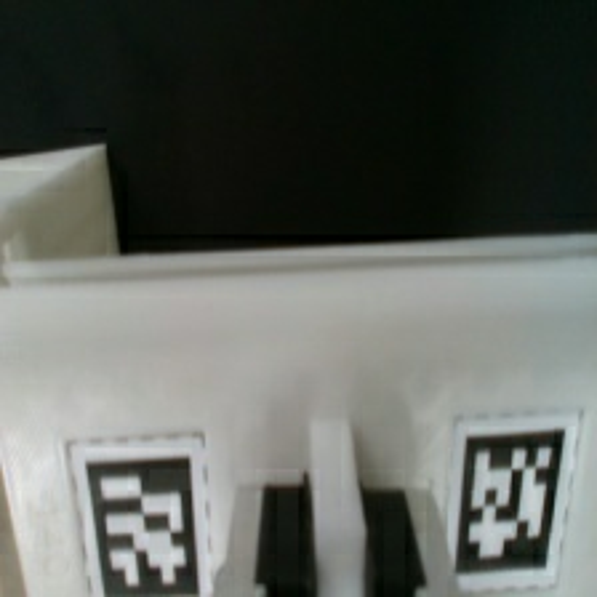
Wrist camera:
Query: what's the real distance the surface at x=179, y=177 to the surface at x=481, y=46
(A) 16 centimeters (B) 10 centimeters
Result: B
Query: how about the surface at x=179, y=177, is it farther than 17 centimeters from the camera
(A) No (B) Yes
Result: A
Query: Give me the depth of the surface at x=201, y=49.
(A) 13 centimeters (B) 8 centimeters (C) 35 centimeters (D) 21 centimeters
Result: A
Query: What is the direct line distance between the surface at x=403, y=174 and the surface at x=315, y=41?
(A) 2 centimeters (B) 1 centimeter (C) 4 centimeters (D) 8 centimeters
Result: C
